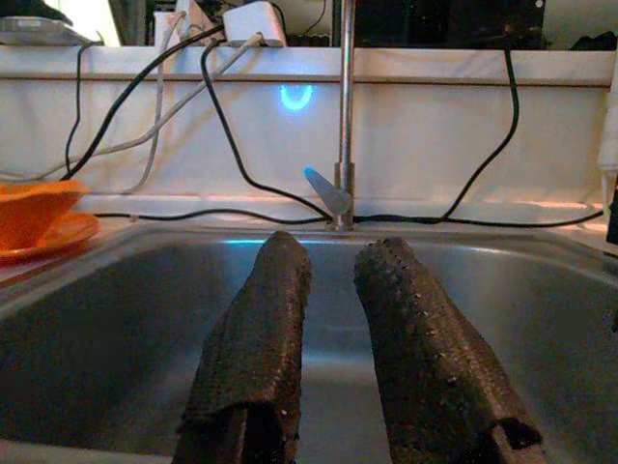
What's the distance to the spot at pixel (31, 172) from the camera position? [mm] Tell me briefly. The depth is 549mm.
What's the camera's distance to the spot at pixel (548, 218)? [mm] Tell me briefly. Around 529mm.
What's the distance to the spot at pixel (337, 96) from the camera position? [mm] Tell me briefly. That's 516mm.
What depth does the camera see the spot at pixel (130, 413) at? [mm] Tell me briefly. That's 370mm.
